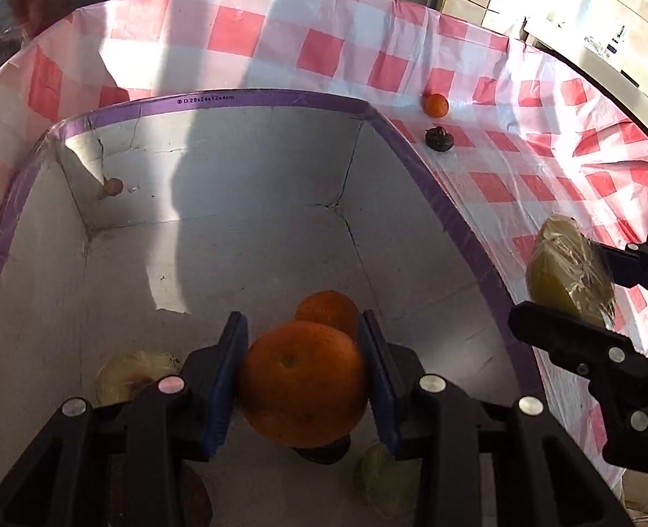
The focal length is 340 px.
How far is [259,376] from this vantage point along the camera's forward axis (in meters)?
0.094

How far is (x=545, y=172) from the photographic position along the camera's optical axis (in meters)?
0.480

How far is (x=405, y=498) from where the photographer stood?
167mm

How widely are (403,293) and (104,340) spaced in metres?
0.228

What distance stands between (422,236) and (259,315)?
0.435 ft

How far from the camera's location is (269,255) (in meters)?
0.282

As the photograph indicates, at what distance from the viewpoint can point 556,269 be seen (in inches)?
4.43

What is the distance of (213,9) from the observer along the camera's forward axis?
0.904ft

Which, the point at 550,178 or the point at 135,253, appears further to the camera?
the point at 550,178

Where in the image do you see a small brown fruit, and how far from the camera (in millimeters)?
(113,187), 232 millimeters

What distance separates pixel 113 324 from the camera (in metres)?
0.220

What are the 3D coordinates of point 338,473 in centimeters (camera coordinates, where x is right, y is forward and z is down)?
(1.2, 19.8, 14.3)

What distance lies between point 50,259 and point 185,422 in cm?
18.6

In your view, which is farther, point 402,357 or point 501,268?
point 501,268

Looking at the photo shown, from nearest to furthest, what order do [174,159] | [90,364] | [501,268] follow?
1. [90,364]
2. [174,159]
3. [501,268]

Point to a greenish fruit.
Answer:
(385,480)

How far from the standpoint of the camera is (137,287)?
24.0 centimetres

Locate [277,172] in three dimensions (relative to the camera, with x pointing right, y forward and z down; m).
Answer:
(-0.039, 0.276, -0.076)

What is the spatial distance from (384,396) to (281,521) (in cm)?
16.7

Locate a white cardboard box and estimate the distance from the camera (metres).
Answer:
(217,151), 0.244 metres
